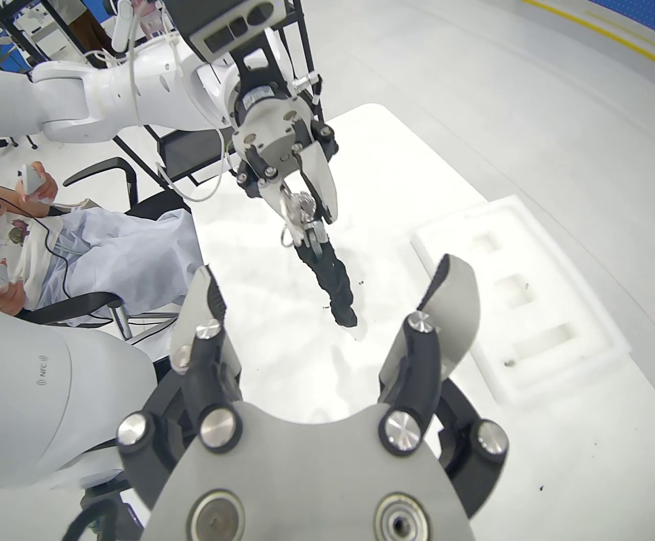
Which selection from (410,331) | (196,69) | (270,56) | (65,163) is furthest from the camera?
(65,163)

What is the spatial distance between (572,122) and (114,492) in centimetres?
254.6

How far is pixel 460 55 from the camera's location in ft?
5.40

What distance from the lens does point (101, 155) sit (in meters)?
2.08

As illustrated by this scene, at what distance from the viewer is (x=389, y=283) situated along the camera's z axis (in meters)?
0.46

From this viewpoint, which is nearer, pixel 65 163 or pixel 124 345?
pixel 124 345

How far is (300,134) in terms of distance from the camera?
0.19m

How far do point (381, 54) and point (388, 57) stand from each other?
0.08 metres

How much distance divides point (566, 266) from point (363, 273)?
33.9 centimetres

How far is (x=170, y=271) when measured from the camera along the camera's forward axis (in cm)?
61.5

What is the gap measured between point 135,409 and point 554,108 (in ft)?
7.39

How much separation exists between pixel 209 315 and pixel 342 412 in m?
0.38

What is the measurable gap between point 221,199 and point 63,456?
0.55m

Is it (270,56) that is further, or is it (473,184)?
(473,184)

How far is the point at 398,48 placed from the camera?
5.953 feet

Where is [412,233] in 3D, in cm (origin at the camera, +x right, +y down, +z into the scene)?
(19.1, -6.0, 49.4)

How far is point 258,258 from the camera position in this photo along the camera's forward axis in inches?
21.22

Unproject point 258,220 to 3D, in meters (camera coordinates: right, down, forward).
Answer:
(-0.145, -0.102, 0.585)

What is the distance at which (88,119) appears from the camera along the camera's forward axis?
1.012 ft

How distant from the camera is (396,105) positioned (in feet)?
5.03

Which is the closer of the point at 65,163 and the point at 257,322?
the point at 257,322

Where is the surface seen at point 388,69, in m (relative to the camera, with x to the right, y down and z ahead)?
(0.513, -1.424, 1.718)

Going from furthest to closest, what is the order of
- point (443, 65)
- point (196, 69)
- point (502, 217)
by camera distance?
point (443, 65) > point (502, 217) > point (196, 69)
